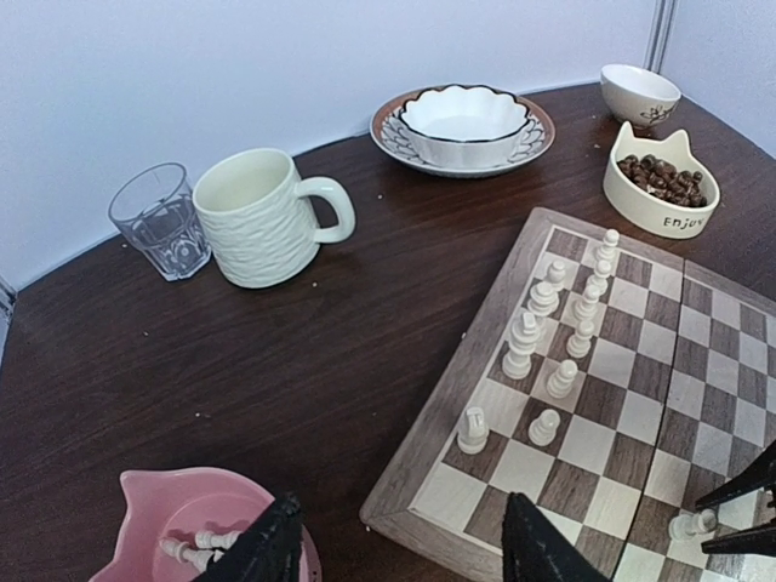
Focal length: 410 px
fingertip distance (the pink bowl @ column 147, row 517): 21 cm
